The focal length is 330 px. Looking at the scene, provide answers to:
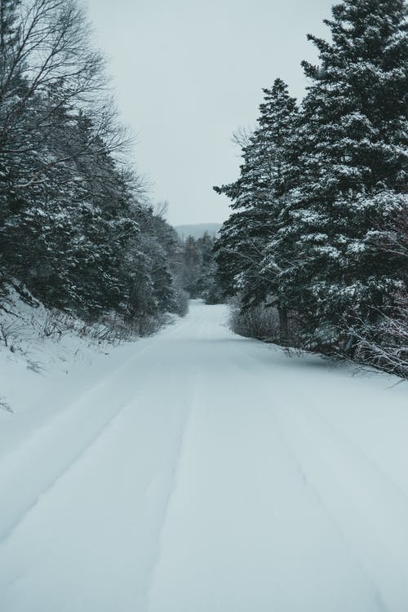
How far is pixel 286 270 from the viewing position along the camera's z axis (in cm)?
1016

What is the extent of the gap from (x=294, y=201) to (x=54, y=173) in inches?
256

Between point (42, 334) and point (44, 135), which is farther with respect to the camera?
point (42, 334)

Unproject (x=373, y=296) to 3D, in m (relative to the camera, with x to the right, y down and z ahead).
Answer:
(4.12, -0.23, 8.03)

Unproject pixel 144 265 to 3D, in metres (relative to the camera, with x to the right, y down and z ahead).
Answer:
(-4.00, -2.69, 21.98)

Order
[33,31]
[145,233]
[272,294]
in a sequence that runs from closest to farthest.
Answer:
[33,31] → [272,294] → [145,233]

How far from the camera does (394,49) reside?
8.30m

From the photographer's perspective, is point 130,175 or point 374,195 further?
point 130,175

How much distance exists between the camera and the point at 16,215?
8.37 meters

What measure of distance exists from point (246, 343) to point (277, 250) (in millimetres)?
5228

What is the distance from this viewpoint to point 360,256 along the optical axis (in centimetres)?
780

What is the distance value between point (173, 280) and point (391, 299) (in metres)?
33.8

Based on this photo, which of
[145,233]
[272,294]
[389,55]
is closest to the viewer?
[389,55]

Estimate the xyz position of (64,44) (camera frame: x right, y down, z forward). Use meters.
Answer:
(-3.12, -5.83, 7.35)

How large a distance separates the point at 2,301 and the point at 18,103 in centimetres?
477

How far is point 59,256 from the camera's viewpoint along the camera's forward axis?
35.2ft

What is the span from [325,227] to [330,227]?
5.6 inches

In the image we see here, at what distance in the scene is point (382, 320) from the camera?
797cm

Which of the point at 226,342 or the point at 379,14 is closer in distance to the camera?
the point at 379,14

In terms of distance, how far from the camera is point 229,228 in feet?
58.5

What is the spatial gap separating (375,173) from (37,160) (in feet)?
27.6

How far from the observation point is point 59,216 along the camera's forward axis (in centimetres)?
1012

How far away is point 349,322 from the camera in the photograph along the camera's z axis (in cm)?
862
